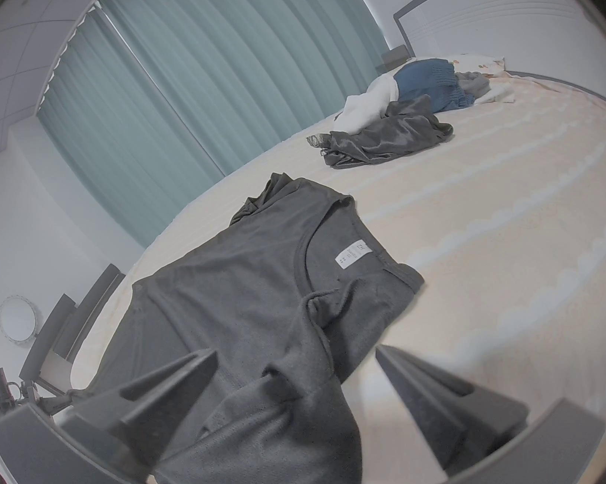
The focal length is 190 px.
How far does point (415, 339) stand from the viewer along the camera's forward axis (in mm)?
98

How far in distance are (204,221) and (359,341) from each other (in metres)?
0.61

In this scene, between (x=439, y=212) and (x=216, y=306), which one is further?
(x=216, y=306)

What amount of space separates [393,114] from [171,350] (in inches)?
18.89

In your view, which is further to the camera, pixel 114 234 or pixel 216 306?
pixel 114 234

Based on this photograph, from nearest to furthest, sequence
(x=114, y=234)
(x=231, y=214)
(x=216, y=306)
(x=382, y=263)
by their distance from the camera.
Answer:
(x=382, y=263), (x=216, y=306), (x=231, y=214), (x=114, y=234)

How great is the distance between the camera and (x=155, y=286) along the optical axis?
0.37 meters

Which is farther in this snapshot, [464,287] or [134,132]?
[134,132]

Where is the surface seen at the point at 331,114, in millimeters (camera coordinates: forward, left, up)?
(1372, -234, 1009)

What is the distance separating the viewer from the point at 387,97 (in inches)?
11.96

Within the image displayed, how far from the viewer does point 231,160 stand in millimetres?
1557

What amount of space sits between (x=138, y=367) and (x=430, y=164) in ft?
1.64

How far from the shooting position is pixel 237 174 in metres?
1.00

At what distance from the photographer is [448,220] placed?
0.15 m

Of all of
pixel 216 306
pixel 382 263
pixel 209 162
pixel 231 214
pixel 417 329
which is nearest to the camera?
pixel 417 329

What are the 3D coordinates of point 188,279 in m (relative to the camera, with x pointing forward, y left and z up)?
(0.306, 0.204, -0.066)

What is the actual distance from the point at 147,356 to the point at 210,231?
33.1 cm

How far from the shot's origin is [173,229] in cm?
89.2

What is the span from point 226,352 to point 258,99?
167.3 centimetres

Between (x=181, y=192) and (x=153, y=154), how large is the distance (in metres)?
0.47

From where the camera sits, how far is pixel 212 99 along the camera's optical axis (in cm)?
123.6

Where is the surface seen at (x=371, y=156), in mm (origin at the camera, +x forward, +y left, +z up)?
(290, -111, 137)

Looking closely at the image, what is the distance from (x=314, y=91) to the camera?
4.153 ft
